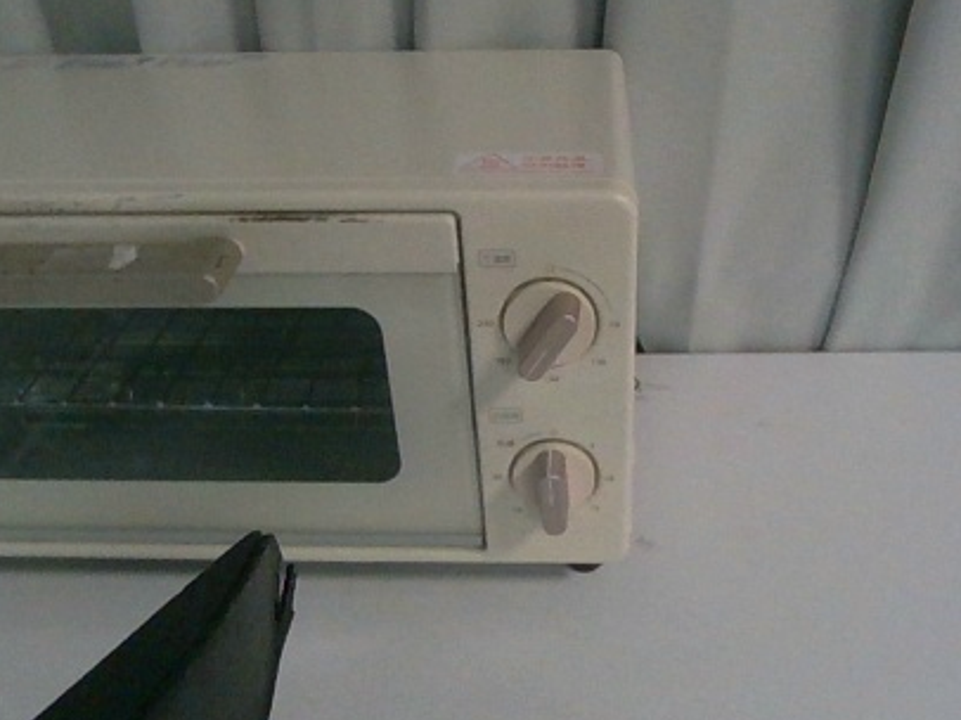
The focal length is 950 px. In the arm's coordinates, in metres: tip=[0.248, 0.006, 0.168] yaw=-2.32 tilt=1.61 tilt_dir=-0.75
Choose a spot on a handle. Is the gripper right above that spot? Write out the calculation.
Handle: at (41, 264)
Spot straight below the gripper: below the picture
Offset right in the picture ≈ -0.185 m
Offset up in the picture ≈ 0.220 m
Picture right, in the arm's axes = (cos(yaw), sin(yaw)) = (cos(-2.32), sin(-2.32)) = (-0.681, -0.732)
Picture up, in the arm's axes = (-sin(yaw), cos(yaw)) = (0.732, -0.681)
Move = offset right * picture right + offset up * picture up = -0.185 * (-0.681, -0.732) + 0.220 * (0.732, -0.681) = (0.287, -0.014) m
Target = tip + move = (0.248, 0.006) + (0.287, -0.014) = (0.535, -0.008) m
Distance to move = sqrt(0.287^2 + (-0.014)^2) = 0.287 m
Lined up (within 0.02 m)? 0.287 >= 0.02, so no
